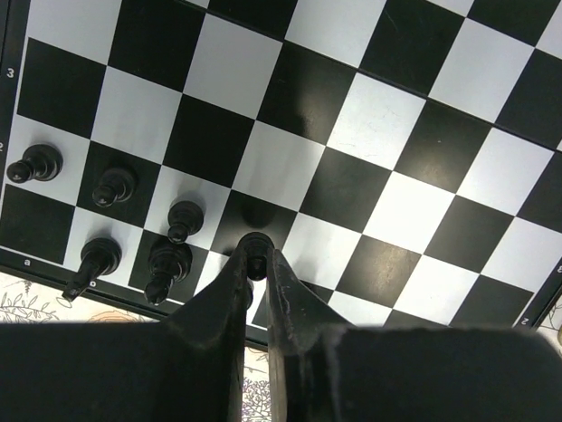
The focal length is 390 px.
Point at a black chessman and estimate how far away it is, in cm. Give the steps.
Position in the image: (40, 166)
Endpoints: (8, 166), (62, 160)
Apparent size = √((62 - 8)² + (166 - 160)²) = 54 px
Real size ≈ 2.2 cm
Depth = focal length · real size / apparent size = 390 · 2.2 / 54 = 15.9 cm
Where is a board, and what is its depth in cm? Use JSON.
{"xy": [394, 127], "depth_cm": 16.3}
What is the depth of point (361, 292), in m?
0.189
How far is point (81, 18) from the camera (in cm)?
14.9
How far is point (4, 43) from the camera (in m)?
0.153
